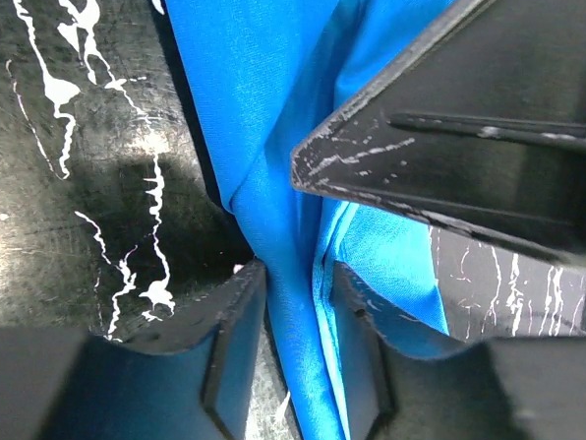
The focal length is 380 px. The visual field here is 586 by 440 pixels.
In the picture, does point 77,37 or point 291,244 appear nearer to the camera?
point 77,37

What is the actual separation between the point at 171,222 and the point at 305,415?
106 mm

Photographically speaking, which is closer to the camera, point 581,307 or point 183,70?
point 183,70

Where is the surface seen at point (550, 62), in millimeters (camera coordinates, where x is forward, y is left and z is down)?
(75, -52, -32)

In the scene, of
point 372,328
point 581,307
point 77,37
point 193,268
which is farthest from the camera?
point 581,307

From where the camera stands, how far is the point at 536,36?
0.246ft

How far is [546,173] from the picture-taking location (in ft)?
0.26

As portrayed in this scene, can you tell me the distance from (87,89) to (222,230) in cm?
6.2

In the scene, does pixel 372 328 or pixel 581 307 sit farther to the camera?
pixel 581 307

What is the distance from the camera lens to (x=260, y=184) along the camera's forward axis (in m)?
0.13

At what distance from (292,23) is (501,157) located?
8.0 cm

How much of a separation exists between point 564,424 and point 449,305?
0.682 ft

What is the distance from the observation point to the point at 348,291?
0.359 ft

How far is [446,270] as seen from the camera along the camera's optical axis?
0.700 feet

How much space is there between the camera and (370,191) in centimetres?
10.3

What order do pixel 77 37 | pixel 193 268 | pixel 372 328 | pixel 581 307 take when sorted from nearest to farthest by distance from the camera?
1. pixel 372 328
2. pixel 77 37
3. pixel 193 268
4. pixel 581 307

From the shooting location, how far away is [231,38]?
4.55 inches

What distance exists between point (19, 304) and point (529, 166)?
0.14 meters

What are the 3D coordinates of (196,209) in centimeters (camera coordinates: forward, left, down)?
(13.5, 3.4, -0.4)

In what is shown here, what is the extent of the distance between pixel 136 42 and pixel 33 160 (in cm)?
4.5

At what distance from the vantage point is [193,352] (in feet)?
0.20

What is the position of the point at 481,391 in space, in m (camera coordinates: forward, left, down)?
(0.036, -0.018, 0.017)

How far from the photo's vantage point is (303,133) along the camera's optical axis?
140mm
